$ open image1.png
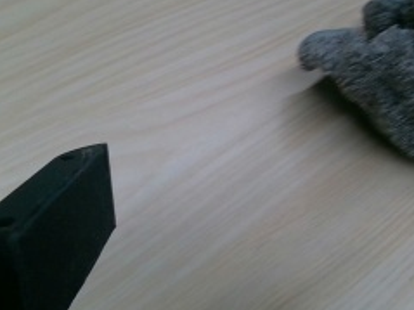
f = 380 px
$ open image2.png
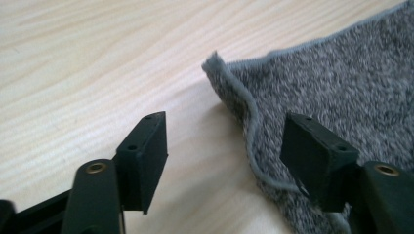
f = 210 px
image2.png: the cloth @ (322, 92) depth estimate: 17.1 cm.
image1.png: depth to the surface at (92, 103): 18.9 cm.
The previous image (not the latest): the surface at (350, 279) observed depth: 14.7 cm.
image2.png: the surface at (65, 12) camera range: 18.4 cm.
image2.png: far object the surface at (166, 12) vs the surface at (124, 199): The surface at (166, 12).
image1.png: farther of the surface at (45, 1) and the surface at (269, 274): The surface at (45, 1).
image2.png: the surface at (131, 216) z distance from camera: 12.6 cm.
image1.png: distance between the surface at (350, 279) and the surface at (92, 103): 14.2 cm.
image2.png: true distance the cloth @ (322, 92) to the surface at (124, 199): 16.4 cm.
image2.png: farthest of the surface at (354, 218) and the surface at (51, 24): The surface at (51, 24).
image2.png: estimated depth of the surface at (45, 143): 13.9 cm.
